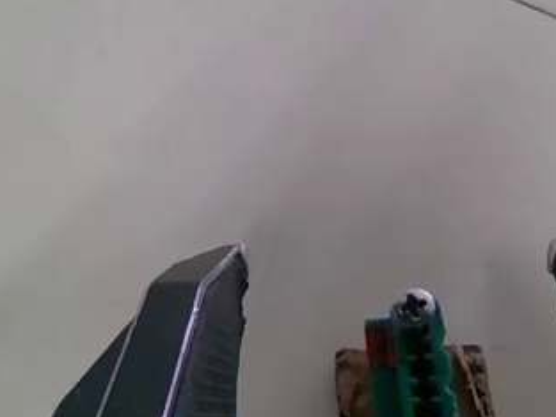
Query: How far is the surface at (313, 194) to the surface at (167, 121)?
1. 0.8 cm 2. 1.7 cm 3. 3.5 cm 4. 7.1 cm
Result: 3. 3.5 cm
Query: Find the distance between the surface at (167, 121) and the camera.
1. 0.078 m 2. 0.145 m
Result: 2. 0.145 m
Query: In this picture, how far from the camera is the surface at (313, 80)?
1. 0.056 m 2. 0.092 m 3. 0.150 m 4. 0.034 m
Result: 3. 0.150 m
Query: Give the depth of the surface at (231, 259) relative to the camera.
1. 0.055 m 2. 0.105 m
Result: 2. 0.105 m
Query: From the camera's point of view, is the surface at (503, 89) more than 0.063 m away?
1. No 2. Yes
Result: 2. Yes
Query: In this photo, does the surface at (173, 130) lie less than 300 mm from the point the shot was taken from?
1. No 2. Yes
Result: 2. Yes
